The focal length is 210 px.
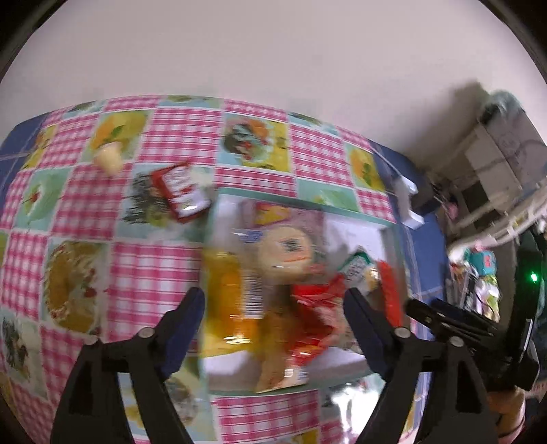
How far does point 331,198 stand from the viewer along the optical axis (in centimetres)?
33.0

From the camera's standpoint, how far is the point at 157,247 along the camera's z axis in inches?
8.57

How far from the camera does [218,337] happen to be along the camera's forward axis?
17.2cm

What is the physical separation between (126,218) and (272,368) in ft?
0.791

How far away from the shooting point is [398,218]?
0.377 metres

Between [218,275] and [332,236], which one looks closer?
[218,275]

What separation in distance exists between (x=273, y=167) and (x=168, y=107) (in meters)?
0.223

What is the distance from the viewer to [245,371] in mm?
192

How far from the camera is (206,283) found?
0.193 m

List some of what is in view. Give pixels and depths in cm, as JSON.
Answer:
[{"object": "pale yellow cup", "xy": [108, 158], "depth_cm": 20.5}, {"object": "small red packet", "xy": [179, 191], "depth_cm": 22.7}]

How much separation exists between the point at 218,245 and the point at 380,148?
48.0 centimetres

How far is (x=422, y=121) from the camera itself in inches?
15.11

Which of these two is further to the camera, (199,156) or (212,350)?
(199,156)

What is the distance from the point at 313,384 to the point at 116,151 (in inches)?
15.28

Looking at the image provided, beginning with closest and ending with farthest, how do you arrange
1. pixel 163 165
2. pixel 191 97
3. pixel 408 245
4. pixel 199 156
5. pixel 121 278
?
1. pixel 121 278
2. pixel 163 165
3. pixel 199 156
4. pixel 191 97
5. pixel 408 245

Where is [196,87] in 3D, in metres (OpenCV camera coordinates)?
(-0.142, -0.275, 0.302)

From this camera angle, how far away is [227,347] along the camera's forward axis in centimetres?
17.1

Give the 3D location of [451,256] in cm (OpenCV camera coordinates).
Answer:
(49.1, 6.0, 41.7)
